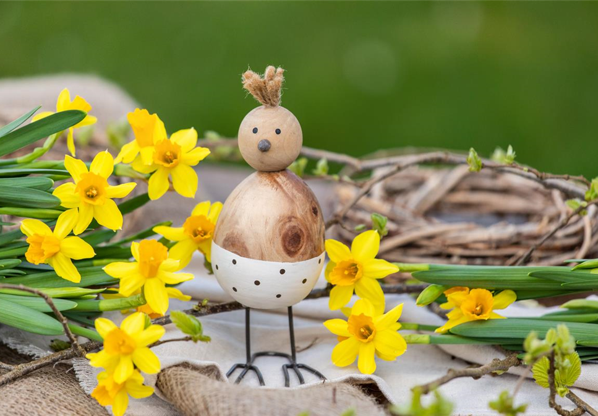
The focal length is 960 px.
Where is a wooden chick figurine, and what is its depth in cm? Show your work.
Position in the image: (268, 220)
Edge pixels: (263, 383), (268, 66)
Size in the image = sqrt((268 - 263)**2 + (383 - 66)**2) = 317 px
True size ~ 19.8 cm
Distance = focal length * true size / size in the image = 960 * 19.8 / 317 = 60.0 cm
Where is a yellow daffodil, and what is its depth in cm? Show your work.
Position in the image: (148, 273)
Edge pixels: (110, 263), (189, 280)
Size in the image = sqrt((189 - 110)**2 + (280 - 263)**2) = 81 px
True size ~ 4.8 cm
Distance = focal length * true size / size in the image = 960 * 4.8 / 81 = 56.9 cm
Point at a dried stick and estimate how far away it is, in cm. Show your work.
Position in the image: (470, 372)
Edge pixels: (411, 389), (519, 359)
Size in the image = sqrt((519 - 411)**2 + (389 - 359)**2) = 112 px
True size ~ 6.5 cm
Distance = focal length * true size / size in the image = 960 * 6.5 / 112 = 55.7 cm
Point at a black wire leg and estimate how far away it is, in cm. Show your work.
Position in the image: (249, 357)
Edge pixels: (238, 383), (247, 307)
Size in the image = sqrt((247 - 238)**2 + (383 - 307)**2) = 77 px
True size ~ 5.0 cm
Distance = focal length * true size / size in the image = 960 * 5.0 / 77 = 62.3 cm
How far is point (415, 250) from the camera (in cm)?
80.6
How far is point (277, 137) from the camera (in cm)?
59.4
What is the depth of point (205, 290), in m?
0.71
